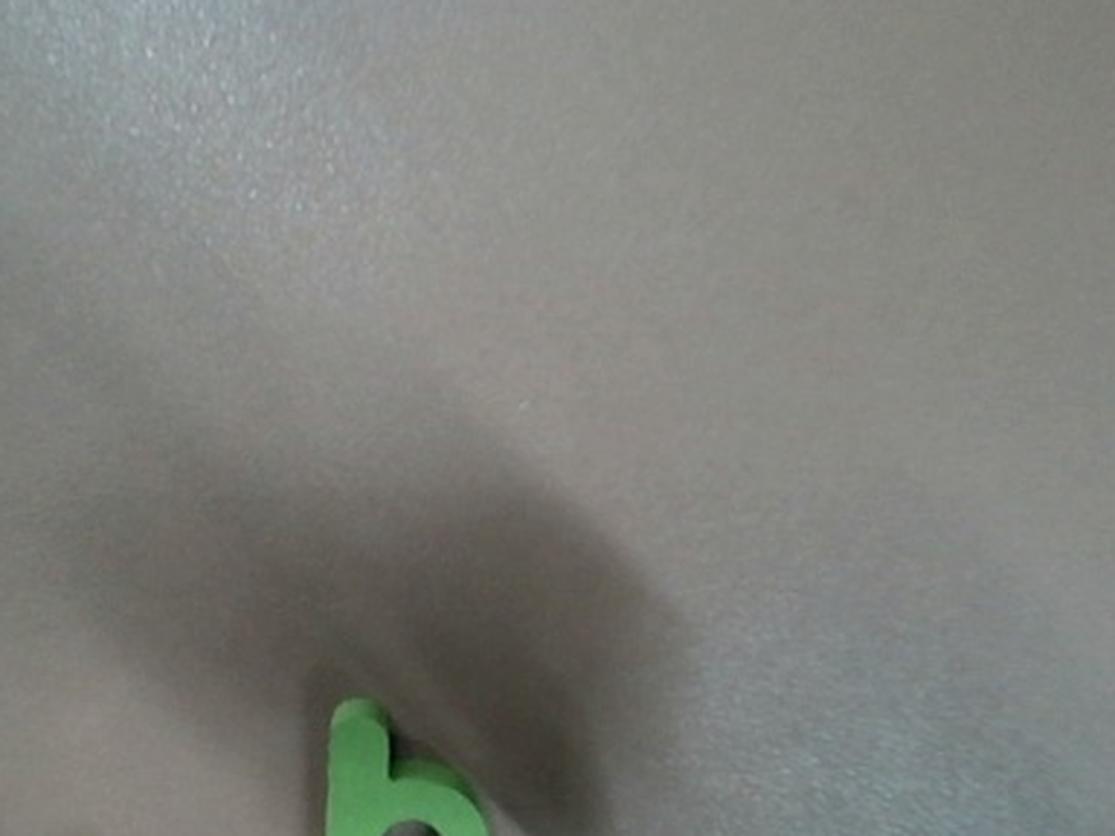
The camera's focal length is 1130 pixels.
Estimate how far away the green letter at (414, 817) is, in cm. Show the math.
True span ≈ 2.3 cm
Edges: (326, 817), (483, 817)
Span in pixels = 483 - 326 = 157 px
Depth = focal length × true span / span in pixels = 1130 × 2.3 / 157 = 16.6 cm
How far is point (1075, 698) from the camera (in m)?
0.165
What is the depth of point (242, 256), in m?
0.156
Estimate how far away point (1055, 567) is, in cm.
16.2
